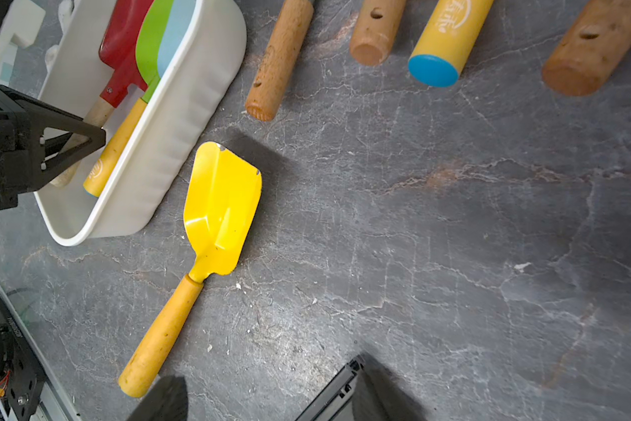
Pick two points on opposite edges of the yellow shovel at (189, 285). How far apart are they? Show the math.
Real size: about 16.8 cm
Edge pixels: (163, 361), (235, 155)
Size in the image = sqrt((235 - 163)^2 + (361 - 155)^2) = 218 px
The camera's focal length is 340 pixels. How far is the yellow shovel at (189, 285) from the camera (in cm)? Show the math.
Distance = focal length * real size / size in the image = 340 * 16.8 / 218 = 26.2 cm
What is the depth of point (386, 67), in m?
0.210
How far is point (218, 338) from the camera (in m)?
0.264
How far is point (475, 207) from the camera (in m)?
0.177
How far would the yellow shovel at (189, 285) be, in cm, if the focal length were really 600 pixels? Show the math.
Distance = focal length * real size / size in the image = 600 * 16.8 / 218 = 46.2 cm
